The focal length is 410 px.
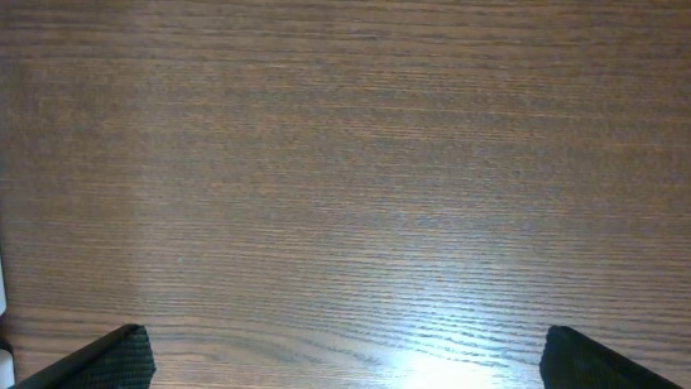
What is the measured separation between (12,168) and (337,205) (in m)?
0.181

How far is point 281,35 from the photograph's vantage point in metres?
0.209

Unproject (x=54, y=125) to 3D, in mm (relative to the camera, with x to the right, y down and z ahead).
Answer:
(-156, -37, 218)

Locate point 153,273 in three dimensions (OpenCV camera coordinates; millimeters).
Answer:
(-111, 46, 235)

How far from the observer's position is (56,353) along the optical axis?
0.245 metres

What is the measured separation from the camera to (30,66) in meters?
0.211

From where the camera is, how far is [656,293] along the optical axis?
238mm

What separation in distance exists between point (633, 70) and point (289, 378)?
258 millimetres

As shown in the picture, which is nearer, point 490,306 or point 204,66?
point 204,66

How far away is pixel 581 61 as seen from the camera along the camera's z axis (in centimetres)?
21.2

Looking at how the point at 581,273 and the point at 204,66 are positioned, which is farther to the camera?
the point at 581,273

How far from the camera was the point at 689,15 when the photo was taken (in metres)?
0.207

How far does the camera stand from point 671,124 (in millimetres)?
218

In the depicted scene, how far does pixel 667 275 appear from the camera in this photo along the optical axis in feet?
0.775

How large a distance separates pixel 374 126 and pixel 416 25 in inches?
2.16

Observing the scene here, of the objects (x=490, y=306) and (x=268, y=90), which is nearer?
(x=268, y=90)

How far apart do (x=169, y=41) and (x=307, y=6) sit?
2.87 inches

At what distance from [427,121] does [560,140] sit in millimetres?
73

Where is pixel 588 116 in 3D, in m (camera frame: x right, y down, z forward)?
(0.129, -0.041, 0.217)

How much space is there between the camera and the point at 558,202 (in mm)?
227

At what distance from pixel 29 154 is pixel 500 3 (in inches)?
10.33
